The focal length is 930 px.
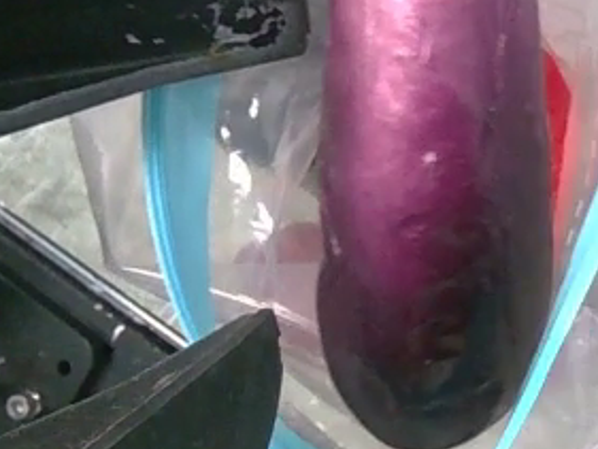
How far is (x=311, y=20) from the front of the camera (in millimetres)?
177

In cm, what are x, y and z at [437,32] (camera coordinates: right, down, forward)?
(2.2, -3.1, 14.7)

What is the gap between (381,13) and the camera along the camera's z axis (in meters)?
0.149

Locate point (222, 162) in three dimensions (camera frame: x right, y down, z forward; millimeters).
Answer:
(-14, -12, 184)

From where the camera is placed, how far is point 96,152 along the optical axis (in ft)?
1.327

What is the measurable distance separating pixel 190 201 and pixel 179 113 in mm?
16

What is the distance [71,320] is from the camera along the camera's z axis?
0.401m

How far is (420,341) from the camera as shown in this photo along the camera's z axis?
163mm

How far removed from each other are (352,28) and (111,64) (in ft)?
0.127

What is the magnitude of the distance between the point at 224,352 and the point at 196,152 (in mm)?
56

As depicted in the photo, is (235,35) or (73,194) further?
(73,194)

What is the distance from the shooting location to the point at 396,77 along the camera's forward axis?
0.493 ft

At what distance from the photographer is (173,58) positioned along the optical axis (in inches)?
6.40

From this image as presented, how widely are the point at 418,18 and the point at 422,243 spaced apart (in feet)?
0.124

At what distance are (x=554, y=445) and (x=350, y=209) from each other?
19.9 centimetres

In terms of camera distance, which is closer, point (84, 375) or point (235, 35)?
point (235, 35)

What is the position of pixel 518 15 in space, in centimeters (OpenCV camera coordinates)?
(3.7, -3.5, 15.2)

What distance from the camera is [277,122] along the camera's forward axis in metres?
0.185

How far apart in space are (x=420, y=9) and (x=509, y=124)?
2.6 cm

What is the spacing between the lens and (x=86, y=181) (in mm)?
406
